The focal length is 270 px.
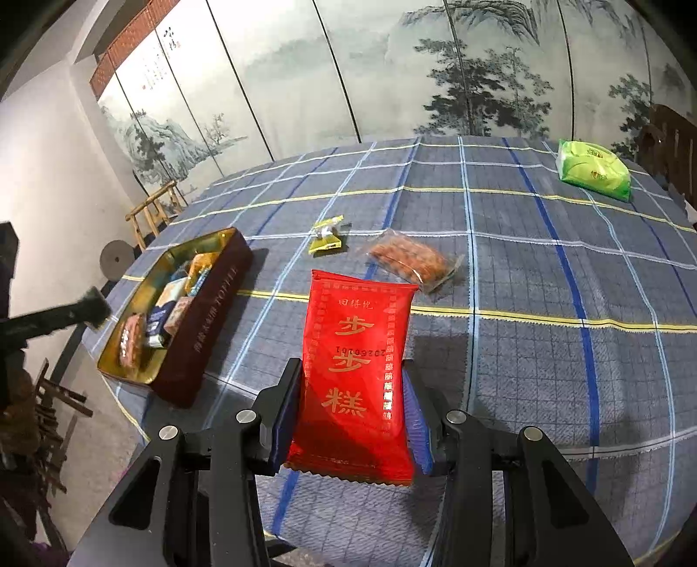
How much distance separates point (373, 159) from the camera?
1.650 feet

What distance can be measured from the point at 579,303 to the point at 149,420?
46.0cm

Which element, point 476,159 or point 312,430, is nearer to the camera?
point 312,430

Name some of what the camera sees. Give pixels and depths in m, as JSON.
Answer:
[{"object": "desk", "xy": [544, 271], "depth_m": 0.214}]

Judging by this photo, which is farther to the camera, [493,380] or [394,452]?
[493,380]

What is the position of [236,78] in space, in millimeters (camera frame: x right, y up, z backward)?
(-570, 1090, -922)

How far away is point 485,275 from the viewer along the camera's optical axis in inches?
9.17

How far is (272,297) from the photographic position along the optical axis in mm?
294

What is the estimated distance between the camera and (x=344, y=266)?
0.29 meters

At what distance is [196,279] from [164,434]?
12.22 inches

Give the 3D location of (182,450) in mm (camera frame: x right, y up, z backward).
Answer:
(-50, -46, -59)

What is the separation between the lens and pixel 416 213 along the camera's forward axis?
328mm

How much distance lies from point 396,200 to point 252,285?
0.753ft

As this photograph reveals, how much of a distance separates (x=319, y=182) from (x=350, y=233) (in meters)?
0.22

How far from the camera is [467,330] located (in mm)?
201

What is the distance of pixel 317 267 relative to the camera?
30.8cm

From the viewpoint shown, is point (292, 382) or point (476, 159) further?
point (476, 159)

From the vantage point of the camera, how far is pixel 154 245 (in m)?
0.59
